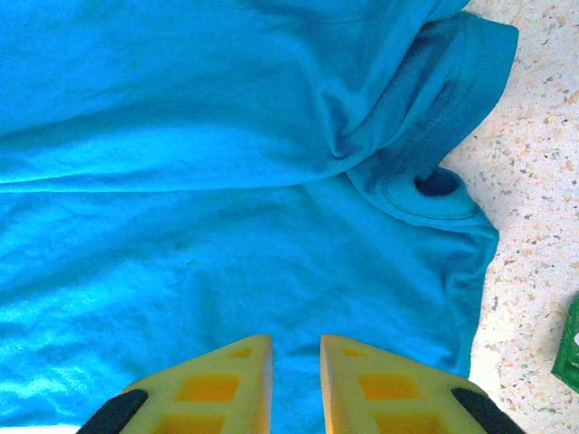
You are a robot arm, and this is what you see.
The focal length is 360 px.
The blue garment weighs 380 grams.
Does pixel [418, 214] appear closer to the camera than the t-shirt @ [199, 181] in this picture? yes
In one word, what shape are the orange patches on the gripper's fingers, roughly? Rectangular
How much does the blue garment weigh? 380 grams
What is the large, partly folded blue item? A shirt
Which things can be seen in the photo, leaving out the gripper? A blue shirt and part of a green object on a speckled pale surface.
